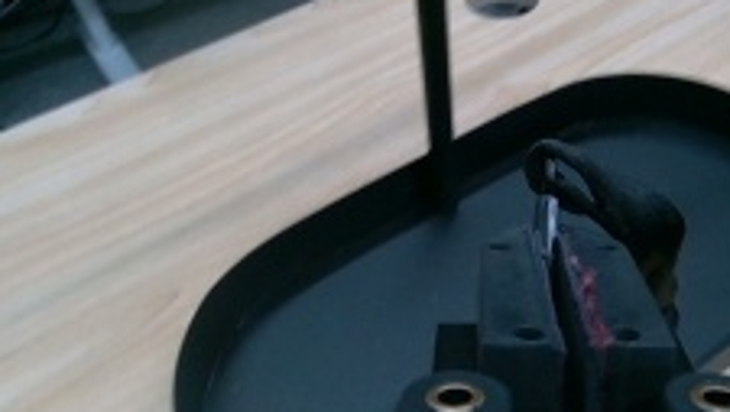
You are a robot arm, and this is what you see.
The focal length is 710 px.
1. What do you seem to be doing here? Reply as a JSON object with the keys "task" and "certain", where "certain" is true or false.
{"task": "reaching over or into a dark container", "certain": false}
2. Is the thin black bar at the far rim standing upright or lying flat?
The thin black bar is standing upright.
3. how much behind the surface at [559, 387] is the surface at [225, 368]
In cm, please. Roughly is fine.
22cm
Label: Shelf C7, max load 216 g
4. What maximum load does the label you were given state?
The label states a maximum load of 216 g.
5. What distance separates the spot at [618, 206] from the camera (cm)? Roughly is fine.
12cm
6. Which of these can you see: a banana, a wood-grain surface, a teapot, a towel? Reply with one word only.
Wood
